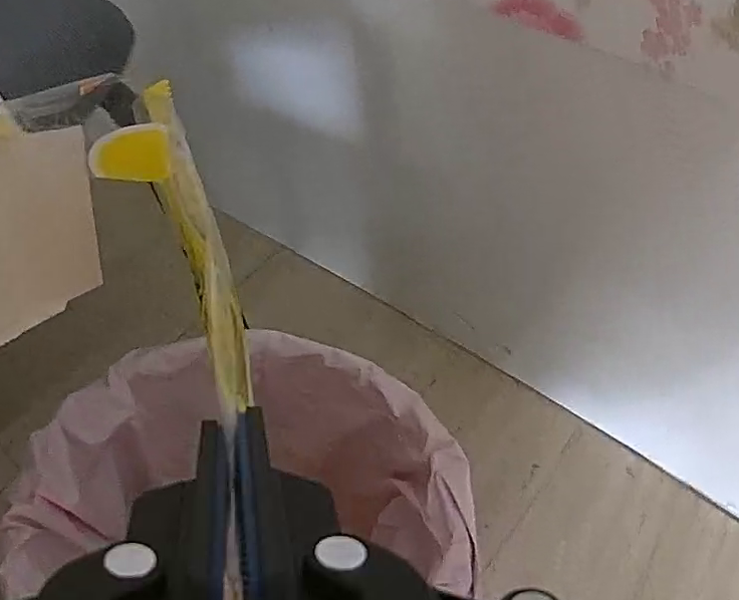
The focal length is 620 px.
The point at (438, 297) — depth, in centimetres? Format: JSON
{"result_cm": 71.2}
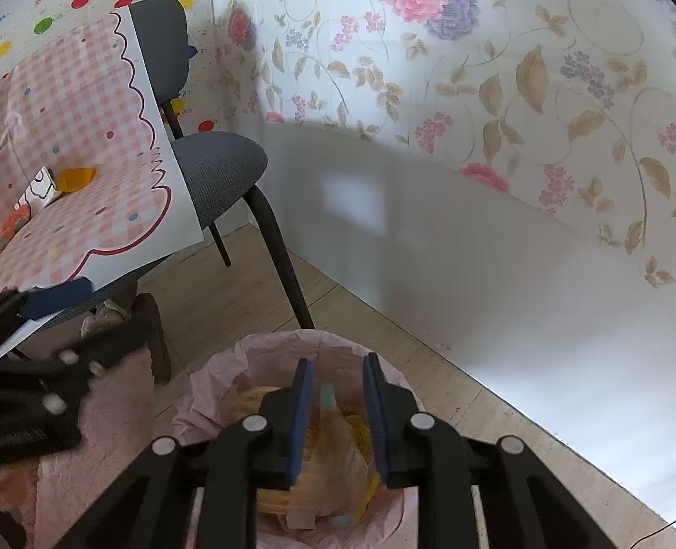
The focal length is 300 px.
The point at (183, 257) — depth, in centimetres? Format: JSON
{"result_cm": 94.4}
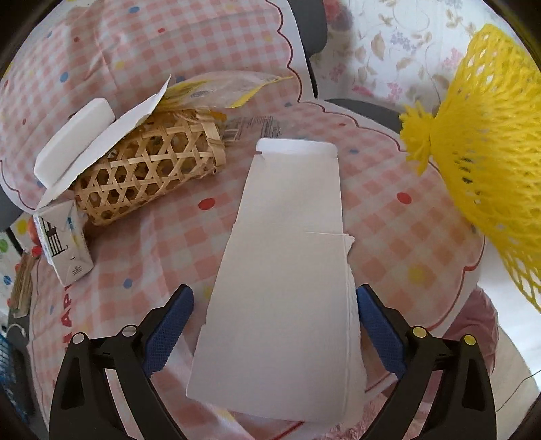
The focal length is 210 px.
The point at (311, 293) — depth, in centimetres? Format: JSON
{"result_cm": 11.5}
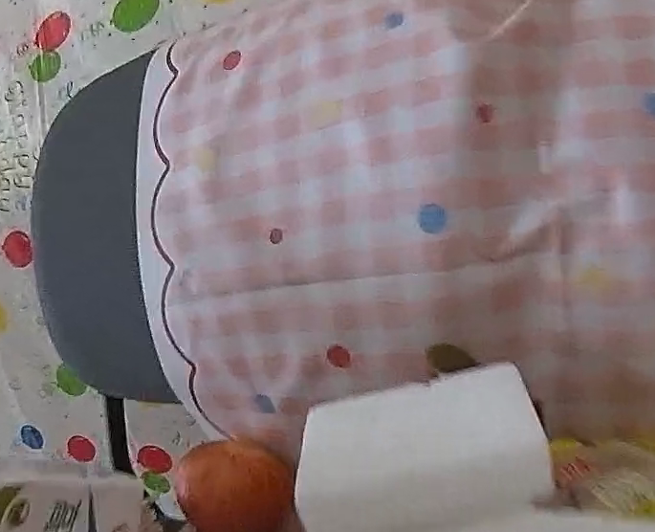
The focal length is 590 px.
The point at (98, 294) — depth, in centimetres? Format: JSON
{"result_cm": 44.4}
